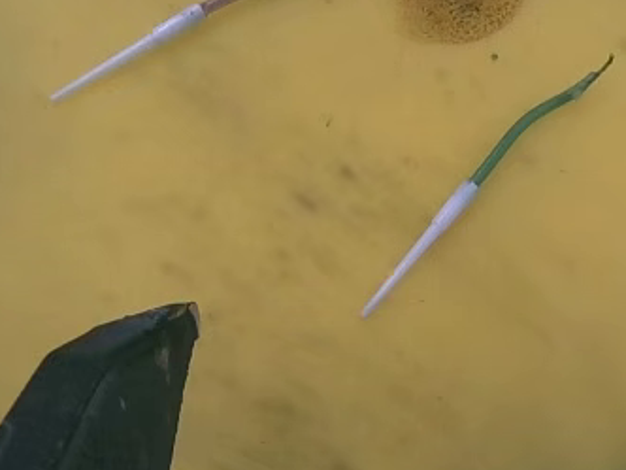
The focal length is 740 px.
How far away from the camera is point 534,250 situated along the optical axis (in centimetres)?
19.4

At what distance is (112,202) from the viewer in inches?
7.63

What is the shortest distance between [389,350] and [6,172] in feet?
0.348

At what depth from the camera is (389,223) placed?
195 millimetres

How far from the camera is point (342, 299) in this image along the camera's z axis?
18.9 cm

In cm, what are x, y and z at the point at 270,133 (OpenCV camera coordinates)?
(-1.1, -2.7, 20.0)

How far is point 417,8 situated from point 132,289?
0.110 m

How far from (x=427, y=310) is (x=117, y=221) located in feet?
0.267

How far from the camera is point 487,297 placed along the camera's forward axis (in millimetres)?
191

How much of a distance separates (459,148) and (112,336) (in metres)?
0.134

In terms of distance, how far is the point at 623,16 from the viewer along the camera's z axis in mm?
214

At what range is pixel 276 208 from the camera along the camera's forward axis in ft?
0.638

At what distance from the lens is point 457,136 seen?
0.201 m

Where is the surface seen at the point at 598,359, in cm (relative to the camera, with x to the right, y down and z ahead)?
(7.5, 3.3, 18.7)

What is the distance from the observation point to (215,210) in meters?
0.194

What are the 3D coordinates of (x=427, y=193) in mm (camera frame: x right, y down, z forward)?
(31, -11, 197)

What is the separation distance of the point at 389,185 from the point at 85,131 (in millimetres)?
80

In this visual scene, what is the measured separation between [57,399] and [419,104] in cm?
14.9
